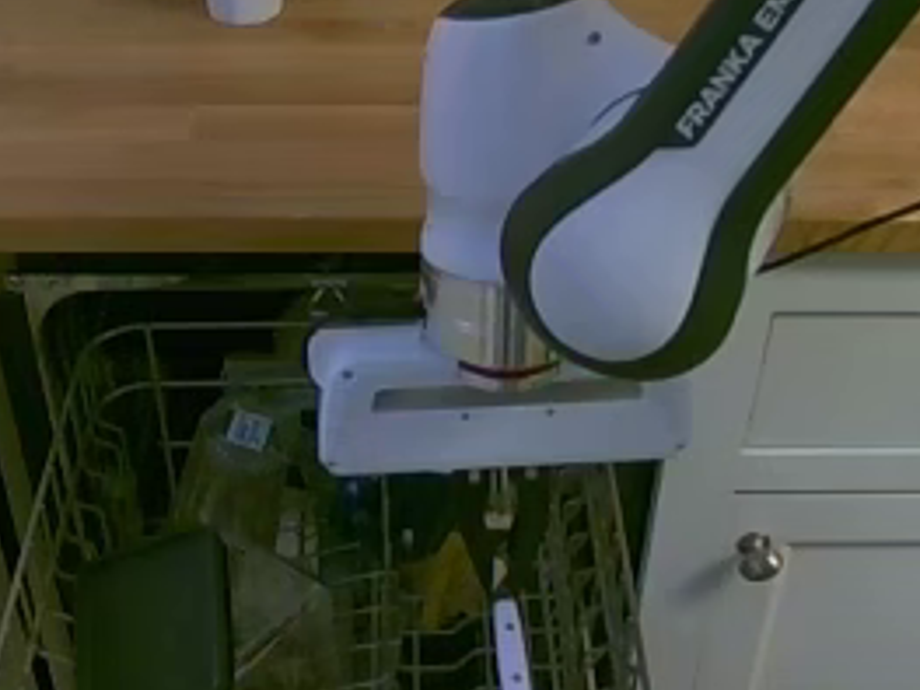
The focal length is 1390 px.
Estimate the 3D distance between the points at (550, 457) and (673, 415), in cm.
6.8
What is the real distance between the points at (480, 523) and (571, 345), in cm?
23.6
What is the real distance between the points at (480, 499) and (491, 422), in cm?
5.5
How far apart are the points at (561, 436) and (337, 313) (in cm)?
13.7
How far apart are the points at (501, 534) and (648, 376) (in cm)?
23.2
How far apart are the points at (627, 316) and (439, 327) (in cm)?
16.7
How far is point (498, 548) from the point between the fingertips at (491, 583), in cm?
3.6
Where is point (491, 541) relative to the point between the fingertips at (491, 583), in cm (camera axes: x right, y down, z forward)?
-0.2, -2.8, -2.9
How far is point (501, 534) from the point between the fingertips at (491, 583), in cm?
4.5
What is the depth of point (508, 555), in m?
0.79
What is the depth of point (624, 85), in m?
0.62
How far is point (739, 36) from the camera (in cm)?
49.4
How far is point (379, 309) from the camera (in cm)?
71.2
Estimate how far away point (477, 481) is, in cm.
75.9
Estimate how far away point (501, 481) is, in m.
0.76
